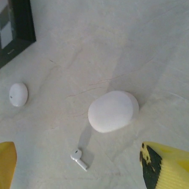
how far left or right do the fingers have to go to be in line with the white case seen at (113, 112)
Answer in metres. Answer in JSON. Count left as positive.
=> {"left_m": -0.040}
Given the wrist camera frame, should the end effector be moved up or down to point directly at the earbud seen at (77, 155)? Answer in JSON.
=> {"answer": "down"}
